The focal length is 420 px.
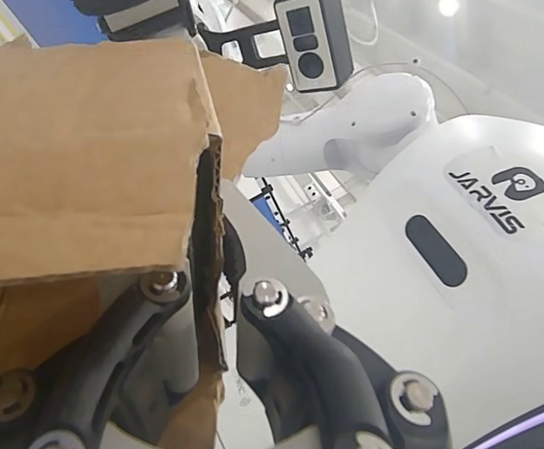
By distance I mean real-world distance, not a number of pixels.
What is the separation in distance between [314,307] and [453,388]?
28.8 cm

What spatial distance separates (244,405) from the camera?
1.345 feet

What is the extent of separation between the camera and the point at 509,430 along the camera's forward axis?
32.3 cm

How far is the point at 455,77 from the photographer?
543.1cm

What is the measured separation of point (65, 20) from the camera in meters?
2.551

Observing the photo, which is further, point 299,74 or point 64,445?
point 299,74

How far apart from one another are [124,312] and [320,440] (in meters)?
0.043

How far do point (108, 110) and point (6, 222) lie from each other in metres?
0.038

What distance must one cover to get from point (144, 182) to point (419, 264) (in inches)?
12.73

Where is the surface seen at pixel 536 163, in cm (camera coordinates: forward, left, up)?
(34.3, -20.7, 4.8)

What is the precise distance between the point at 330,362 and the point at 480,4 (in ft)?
18.136

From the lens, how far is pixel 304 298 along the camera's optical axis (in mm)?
95

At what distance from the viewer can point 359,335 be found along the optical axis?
1.246ft

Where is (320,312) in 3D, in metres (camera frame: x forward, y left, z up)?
(0.092, -0.010, -0.019)

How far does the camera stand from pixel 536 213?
12.44 inches

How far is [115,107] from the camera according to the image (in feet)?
0.295

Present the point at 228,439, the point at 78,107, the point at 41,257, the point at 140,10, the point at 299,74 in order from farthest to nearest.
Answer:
the point at 228,439 > the point at 299,74 > the point at 140,10 > the point at 78,107 > the point at 41,257

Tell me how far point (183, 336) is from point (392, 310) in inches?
11.91

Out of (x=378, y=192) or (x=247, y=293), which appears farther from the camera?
(x=378, y=192)

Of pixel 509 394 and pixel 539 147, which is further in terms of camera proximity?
pixel 539 147

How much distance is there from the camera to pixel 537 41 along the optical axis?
14.193ft

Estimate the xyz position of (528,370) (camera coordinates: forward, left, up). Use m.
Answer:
(0.304, -0.172, -0.098)

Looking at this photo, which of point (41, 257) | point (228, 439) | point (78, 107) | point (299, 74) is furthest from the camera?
point (228, 439)
